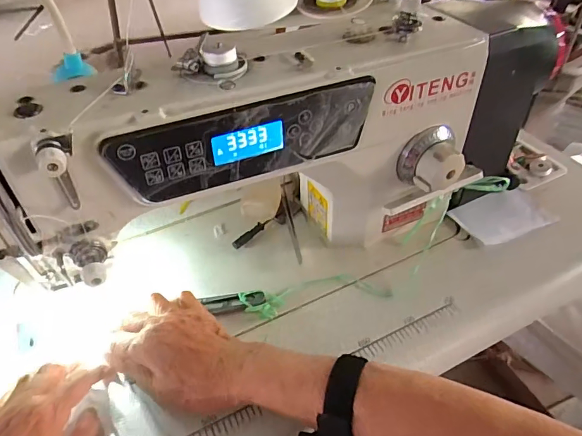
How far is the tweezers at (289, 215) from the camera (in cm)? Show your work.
Edges: (289, 175), (298, 263)
Actual span across the view ≈ 10.4 cm
Span in the image = √((298 - 289)² + (263 - 175)²) = 88 px
Focal length ≈ 450 px
Depth = focal length × actual span / span in the image = 450 × 10.4 / 88 = 53.2 cm
